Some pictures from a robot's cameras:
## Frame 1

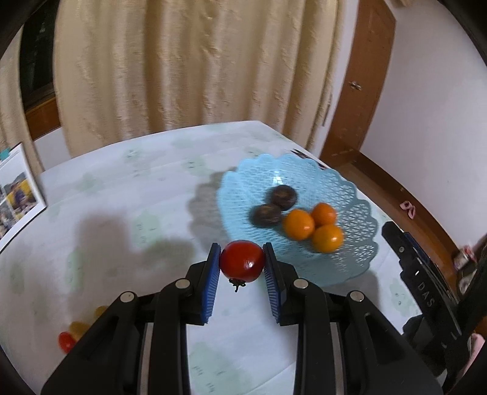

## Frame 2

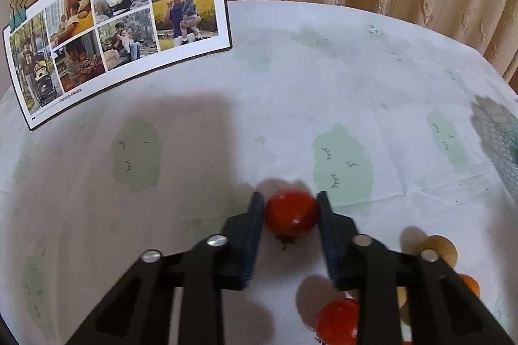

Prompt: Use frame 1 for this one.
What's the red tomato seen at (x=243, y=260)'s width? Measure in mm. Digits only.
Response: 30

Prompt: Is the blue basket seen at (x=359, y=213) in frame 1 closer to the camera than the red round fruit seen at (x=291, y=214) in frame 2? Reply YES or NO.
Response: NO

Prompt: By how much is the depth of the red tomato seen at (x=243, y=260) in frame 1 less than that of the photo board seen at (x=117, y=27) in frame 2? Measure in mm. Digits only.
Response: 46

